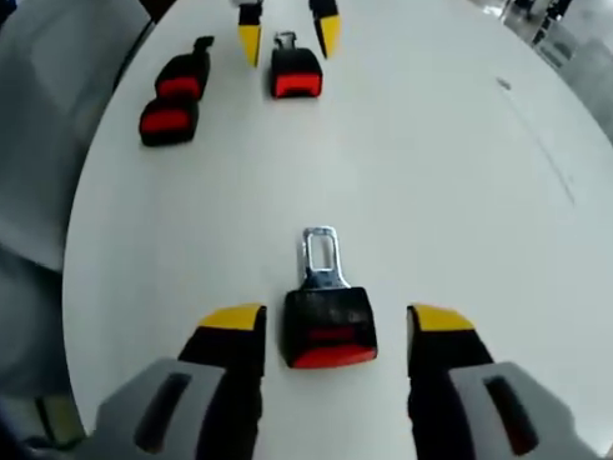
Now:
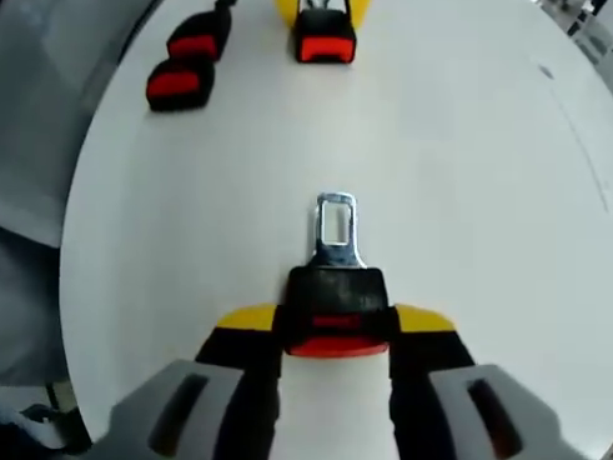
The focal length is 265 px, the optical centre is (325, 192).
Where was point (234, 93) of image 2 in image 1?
[217, 129]
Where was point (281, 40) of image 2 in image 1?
[256, 79]
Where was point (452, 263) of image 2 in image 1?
[429, 268]
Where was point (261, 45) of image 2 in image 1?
[239, 84]
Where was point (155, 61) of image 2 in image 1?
[145, 101]
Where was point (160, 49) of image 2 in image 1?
[148, 88]
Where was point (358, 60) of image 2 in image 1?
[327, 92]
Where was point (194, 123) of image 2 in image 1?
[182, 157]
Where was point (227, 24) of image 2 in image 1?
[207, 65]
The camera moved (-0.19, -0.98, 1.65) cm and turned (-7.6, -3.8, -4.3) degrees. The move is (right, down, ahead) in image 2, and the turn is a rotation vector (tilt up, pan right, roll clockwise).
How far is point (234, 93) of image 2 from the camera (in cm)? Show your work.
Same point in image 1: (217, 129)
Lens distortion: too large to triangulate
Depth by eye ≈ 18.8 cm
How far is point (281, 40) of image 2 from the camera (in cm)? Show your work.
Same point in image 1: (256, 79)
Lens distortion: too large to triangulate
Depth by eye ≈ 22.1 cm
